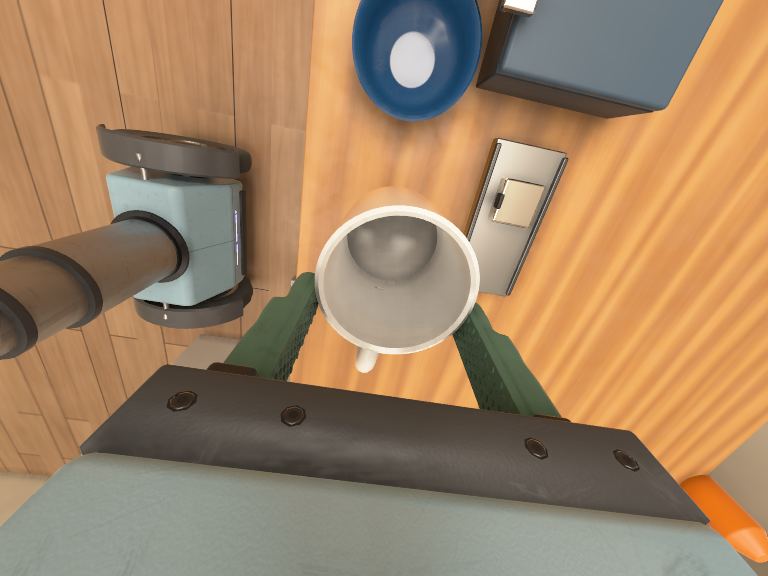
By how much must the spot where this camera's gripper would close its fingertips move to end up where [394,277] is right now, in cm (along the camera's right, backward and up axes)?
(0.5, -6.4, 1.6)

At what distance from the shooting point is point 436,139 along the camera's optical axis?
316 millimetres

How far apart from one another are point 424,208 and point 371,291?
0.088 metres

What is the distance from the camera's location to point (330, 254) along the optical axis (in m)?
0.125

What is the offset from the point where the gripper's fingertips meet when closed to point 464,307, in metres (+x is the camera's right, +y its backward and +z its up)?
(0.036, 0.016, -0.001)

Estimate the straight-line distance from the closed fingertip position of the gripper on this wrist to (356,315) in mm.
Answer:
21

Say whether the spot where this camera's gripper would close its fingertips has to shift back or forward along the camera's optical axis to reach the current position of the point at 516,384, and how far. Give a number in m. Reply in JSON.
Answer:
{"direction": "back", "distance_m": 0.056}

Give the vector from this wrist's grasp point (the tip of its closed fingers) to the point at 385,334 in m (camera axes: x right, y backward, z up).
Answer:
(-0.002, -0.004, -0.018)

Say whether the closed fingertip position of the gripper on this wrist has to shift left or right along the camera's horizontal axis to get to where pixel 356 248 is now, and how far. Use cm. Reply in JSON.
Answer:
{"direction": "left", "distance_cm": 2.2}

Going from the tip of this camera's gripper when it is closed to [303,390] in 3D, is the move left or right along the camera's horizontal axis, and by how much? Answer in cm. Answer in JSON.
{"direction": "left", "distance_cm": 2.0}

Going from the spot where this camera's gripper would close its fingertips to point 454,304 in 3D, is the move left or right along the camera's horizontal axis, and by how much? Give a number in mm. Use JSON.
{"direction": "right", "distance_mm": 34}

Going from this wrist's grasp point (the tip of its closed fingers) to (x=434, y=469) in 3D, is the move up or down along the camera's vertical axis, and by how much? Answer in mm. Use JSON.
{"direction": "down", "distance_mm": 25}

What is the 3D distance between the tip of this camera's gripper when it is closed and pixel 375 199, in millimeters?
54

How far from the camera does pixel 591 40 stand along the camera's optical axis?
8.74 inches

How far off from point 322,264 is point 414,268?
101mm

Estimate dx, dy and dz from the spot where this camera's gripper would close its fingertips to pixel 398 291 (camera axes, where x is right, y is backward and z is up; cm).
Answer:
(0.8, -4.9, 0.6)

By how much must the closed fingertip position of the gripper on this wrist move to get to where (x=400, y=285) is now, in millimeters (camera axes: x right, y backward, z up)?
(9, -56, 10)

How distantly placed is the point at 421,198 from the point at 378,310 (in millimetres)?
71

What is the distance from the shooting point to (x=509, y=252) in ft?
1.175

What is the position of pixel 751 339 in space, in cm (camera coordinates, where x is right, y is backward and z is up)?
(56.0, -43.5, -7.9)
